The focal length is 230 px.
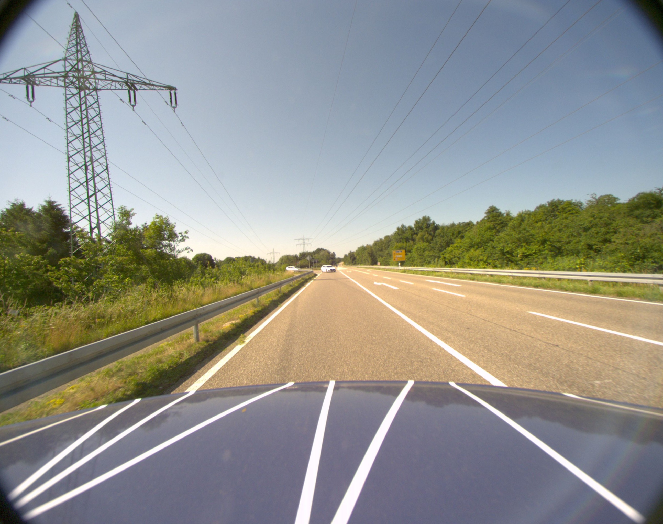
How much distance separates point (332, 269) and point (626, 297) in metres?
37.8

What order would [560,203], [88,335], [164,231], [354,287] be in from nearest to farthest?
[88,335] → [354,287] → [164,231] → [560,203]

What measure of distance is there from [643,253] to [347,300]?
29087 mm

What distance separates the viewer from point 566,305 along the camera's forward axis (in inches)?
309

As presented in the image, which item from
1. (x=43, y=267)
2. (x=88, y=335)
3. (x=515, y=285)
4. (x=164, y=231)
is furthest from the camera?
(x=164, y=231)

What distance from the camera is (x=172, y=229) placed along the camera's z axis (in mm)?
18875

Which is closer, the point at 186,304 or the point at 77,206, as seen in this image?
the point at 186,304

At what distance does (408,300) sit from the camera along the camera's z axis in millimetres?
10013

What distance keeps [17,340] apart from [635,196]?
95778 millimetres

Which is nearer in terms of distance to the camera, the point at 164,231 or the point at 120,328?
the point at 120,328

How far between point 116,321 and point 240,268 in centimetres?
1669

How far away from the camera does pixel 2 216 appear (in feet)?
102

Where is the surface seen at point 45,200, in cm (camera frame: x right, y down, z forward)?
(-3373, -753, 2737)

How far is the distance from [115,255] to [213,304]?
34.3 feet

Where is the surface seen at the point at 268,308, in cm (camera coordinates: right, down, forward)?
(-248, 170, 893)

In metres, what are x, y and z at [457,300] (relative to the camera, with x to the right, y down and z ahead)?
(5.16, 1.47, 9.65)

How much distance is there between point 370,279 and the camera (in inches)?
936

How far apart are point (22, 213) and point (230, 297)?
39833mm

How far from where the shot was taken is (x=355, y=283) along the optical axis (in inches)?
766

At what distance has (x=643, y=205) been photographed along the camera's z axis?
54571 millimetres

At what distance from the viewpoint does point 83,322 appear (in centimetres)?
694

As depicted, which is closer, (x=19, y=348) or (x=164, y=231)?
(x=19, y=348)

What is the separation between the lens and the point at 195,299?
10273 mm
